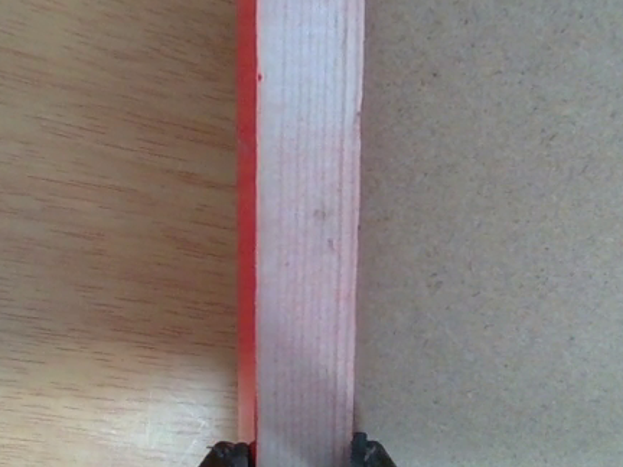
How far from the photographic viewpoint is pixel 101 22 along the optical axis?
110 millimetres

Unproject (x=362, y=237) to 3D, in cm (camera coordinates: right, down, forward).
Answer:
(1.1, 0.1, 12.2)

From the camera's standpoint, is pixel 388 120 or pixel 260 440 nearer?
pixel 260 440

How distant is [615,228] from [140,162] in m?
0.11

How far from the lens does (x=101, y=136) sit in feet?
0.37

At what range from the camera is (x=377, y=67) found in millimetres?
118

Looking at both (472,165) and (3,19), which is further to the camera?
(472,165)

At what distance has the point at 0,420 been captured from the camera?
0.12 meters

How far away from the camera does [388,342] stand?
128 mm

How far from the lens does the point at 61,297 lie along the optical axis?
0.12 metres

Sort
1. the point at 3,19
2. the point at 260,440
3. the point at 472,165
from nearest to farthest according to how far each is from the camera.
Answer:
the point at 260,440
the point at 3,19
the point at 472,165

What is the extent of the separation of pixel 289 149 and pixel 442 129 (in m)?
0.06

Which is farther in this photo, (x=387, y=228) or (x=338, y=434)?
(x=387, y=228)

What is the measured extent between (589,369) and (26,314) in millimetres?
132

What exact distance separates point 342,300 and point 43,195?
0.07 m

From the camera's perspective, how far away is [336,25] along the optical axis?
0.08 metres

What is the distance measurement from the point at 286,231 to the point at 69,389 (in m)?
0.07

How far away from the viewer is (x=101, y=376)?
0.393ft

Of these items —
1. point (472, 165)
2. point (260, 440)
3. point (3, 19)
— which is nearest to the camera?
point (260, 440)

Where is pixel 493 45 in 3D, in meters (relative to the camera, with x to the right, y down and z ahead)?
(0.039, -0.040, 0.123)

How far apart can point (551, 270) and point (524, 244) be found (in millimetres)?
10

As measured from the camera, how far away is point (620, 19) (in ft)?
0.43

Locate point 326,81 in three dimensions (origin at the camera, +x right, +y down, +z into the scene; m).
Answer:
(0.002, -0.021, 0.079)
